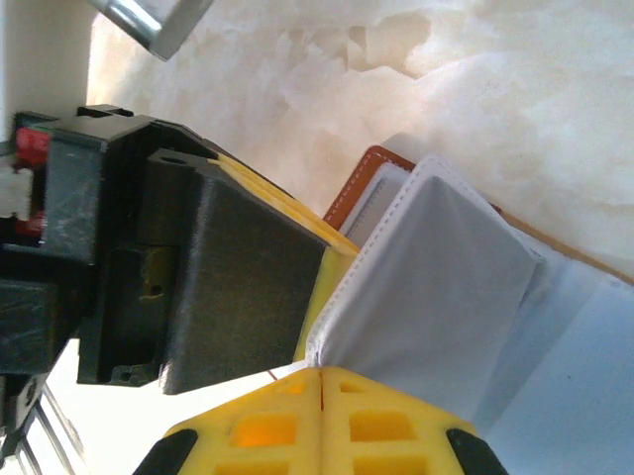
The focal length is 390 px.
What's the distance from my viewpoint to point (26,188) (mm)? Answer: About 66 mm from the camera.
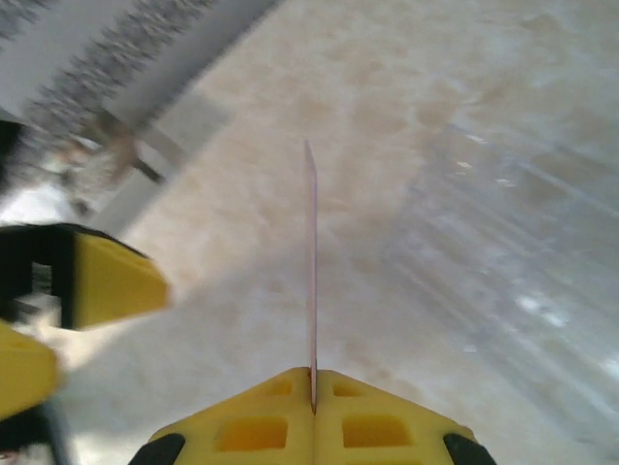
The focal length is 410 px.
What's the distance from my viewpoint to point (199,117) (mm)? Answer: About 569 mm from the camera.
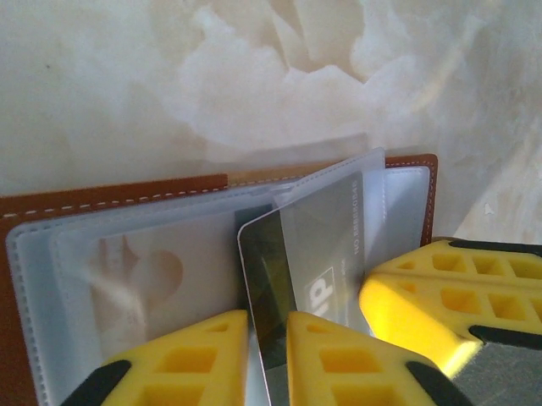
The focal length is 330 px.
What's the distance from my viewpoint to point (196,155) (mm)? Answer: About 85 mm from the camera.
